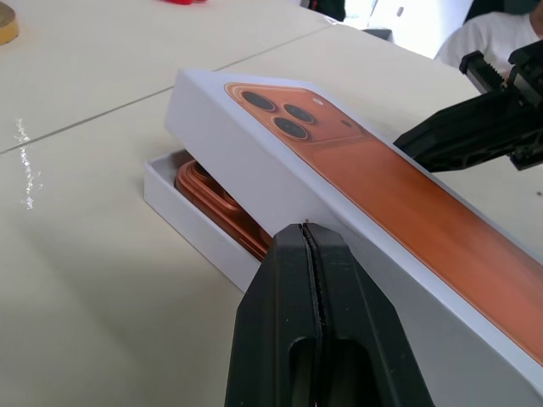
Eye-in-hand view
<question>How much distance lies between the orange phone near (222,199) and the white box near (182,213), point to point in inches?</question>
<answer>0.8</answer>
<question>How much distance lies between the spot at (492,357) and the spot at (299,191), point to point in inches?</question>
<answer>2.6</answer>
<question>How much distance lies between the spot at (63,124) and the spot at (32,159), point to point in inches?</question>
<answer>1.5</answer>
